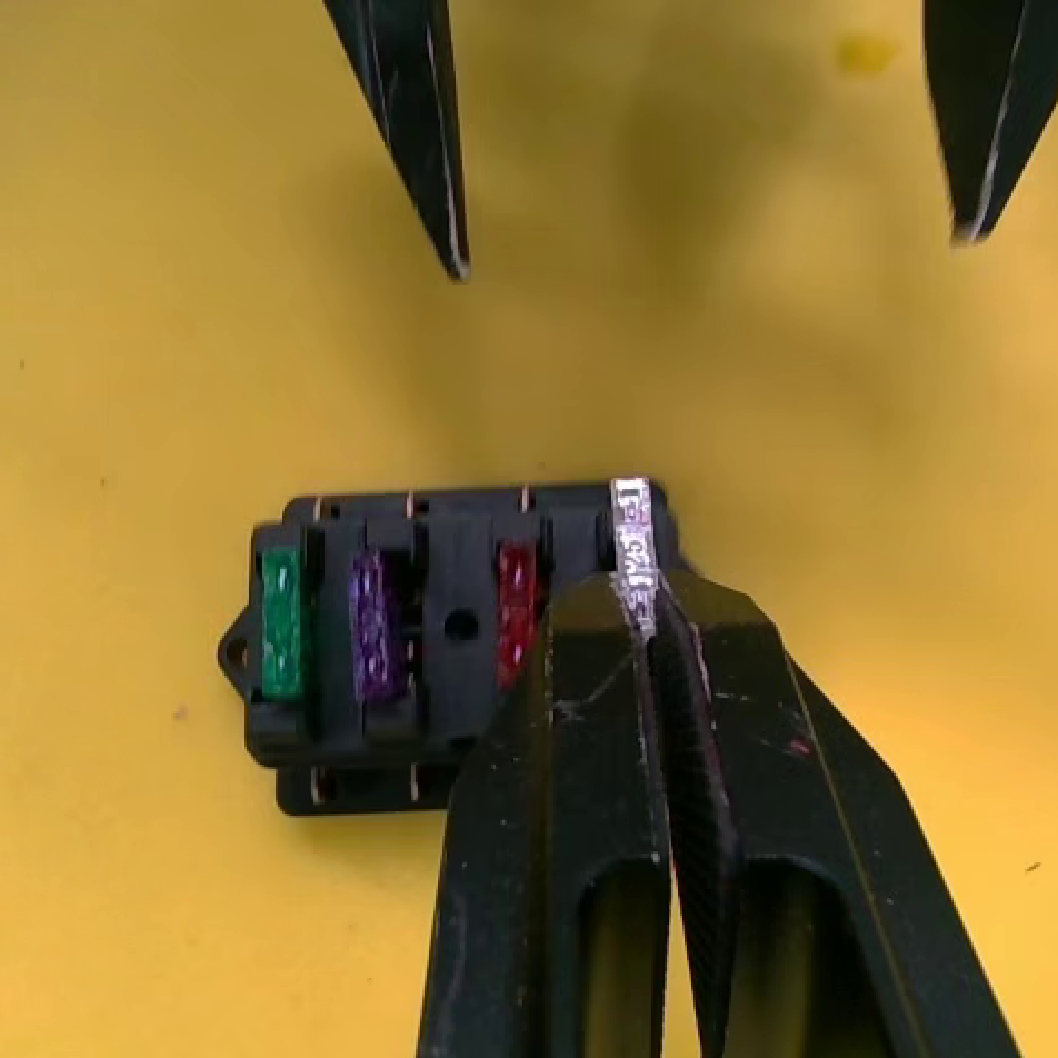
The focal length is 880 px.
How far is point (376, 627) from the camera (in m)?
0.14
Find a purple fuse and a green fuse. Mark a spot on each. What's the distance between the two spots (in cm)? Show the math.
Purple fuse: at (381, 661), depth ≈ 13.4 cm
Green fuse: at (283, 639), depth ≈ 13.5 cm
Gap across the image ≈ 1.6 cm
Depth gap = 13.5 − 13.4 = 0.1 cm
Distance = √(gap across the image² + depth gap²) = √(1.6² + 0.1²) = 1.6 cm
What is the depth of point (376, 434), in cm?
16.2
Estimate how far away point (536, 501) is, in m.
0.15
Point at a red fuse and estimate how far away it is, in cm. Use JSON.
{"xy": [521, 599], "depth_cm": 13.6}
